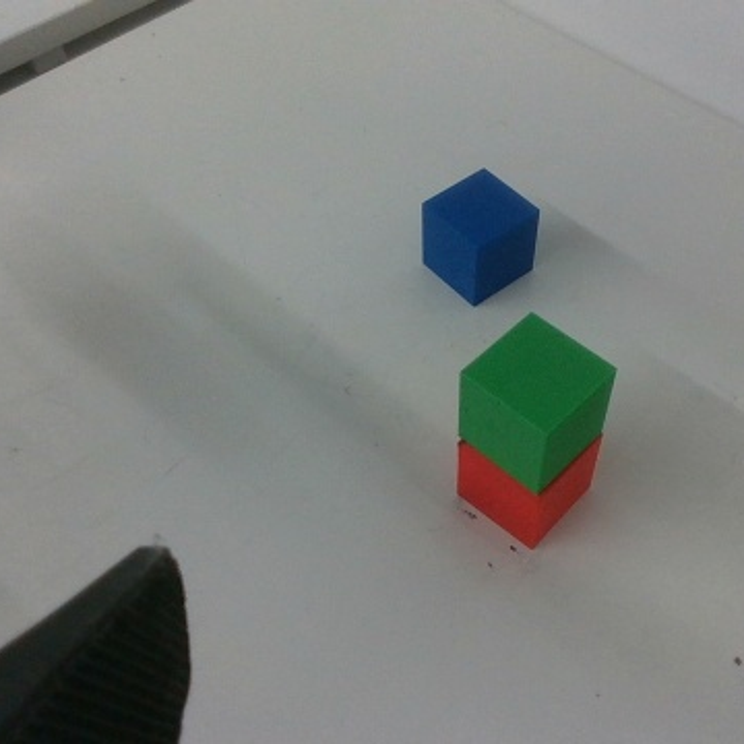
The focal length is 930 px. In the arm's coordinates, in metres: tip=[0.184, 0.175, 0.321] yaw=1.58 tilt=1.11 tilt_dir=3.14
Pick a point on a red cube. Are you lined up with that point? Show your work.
Red cube: at (523, 492)
Where the gripper would land, going straight down: below the picture
Error right in the picture ≈ 0.048 m
Error up in the picture ≈ 0.206 m
Picture right, in the arm's axes = (cos(yaw), sin(yaw)) = (cos(1.58), sin(1.58)) = (-0.009, 1.000)
Picture up, in the arm's axes = (-sin(yaw), cos(yaw)) = (-1.000, -0.009)
Move = error right × picture right + error up × picture up = 0.048 × (-0.009, 1.000) + 0.206 × (-1.000, -0.009) = (-0.206, 0.046) m
Target = tip + move = (0.184, 0.175) + (-0.206, 0.046) = (-0.022, 0.221) m
Distance to move = √((-0.206)² + 0.046²) = 0.211 m
Lined up (within 0.02 m)? 0.211 ≥ 0.02, so no
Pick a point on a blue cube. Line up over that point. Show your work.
Blue cube: at (480, 232)
Where the gripper would land, going straight down: below the picture
Error right in the picture ≈ 0.033 m
Error up in the picture ≈ 0.378 m
Picture right, in the arm's axes = (cos(yaw), sin(yaw)) = (cos(1.58), sin(1.58)) = (-0.009, 1.000)
Picture up, in the arm's axes = (-sin(yaw), cos(yaw)) = (-1.000, -0.009)
Move = error right × picture right + error up × picture up = 0.033 × (-0.009, 1.000) + 0.378 × (-1.000, -0.009) = (-0.378, 0.030) m
Target = tip + move = (0.184, 0.175) + (-0.378, 0.030) = (-0.194, 0.205) m
Distance to move = √((-0.378)² + 0.030²) = 0.379 m
Lined up to begin with (within 0.02 m)? 0.379 ≥ 0.02, so no
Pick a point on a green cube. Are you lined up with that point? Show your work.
Green cube: at (538, 399)
Where the gripper would land, going straight down: below the picture
Error right in the picture ≈ 0.048 m
Error up in the picture ≈ 0.210 m
Picture right, in the arm's axes = (cos(yaw), sin(yaw)) = (cos(1.58), sin(1.58)) = (-0.009, 1.000)
Picture up, in the arm's axes = (-sin(yaw), cos(yaw)) = (-1.000, -0.009)
Move = error right × picture right + error up × picture up = 0.048 × (-0.009, 1.000) + 0.210 × (-1.000, -0.009) = (-0.210, 0.046) m
Target = tip + move = (0.184, 0.175) + (-0.210, 0.046) = (-0.026, 0.221) m
Distance to move = √((-0.210)² + 0.046²) = 0.215 m
Lined up (within 0.02 m)? 0.215 ≥ 0.02, so no
